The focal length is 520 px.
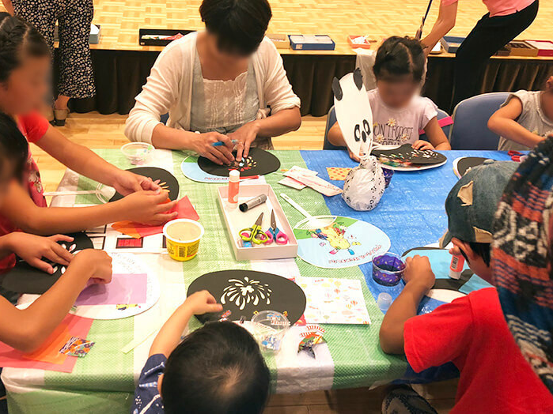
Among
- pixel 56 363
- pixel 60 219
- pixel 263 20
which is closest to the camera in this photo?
pixel 56 363

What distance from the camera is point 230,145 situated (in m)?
1.96

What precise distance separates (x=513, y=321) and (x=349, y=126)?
126 cm

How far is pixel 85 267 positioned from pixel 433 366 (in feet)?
2.81

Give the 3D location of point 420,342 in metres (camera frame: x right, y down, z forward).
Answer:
(0.32, 0.30, 1.16)

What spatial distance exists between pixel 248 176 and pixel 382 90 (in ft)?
2.93

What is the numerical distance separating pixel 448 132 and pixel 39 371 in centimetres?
227

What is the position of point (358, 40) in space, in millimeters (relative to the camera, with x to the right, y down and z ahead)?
(675, -1375, 4307)

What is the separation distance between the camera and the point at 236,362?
37.1 inches

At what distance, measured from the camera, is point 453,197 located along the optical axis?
3.83 ft

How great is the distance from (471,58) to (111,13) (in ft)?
10.00

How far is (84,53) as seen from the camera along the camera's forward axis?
3.57m

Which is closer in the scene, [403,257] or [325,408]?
[403,257]

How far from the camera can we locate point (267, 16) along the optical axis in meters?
1.87

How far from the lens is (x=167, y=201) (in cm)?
162

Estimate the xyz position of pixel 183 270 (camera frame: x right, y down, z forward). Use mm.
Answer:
(-253, 172, 1383)

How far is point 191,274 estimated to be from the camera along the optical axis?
137 centimetres

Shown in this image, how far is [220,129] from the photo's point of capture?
226cm

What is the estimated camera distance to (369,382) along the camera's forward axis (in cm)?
121

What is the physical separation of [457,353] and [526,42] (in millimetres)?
4141

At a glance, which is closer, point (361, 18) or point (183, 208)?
point (183, 208)

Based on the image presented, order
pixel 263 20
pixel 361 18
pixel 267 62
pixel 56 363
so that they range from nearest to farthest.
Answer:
pixel 56 363
pixel 263 20
pixel 267 62
pixel 361 18

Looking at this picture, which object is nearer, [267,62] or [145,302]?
[145,302]
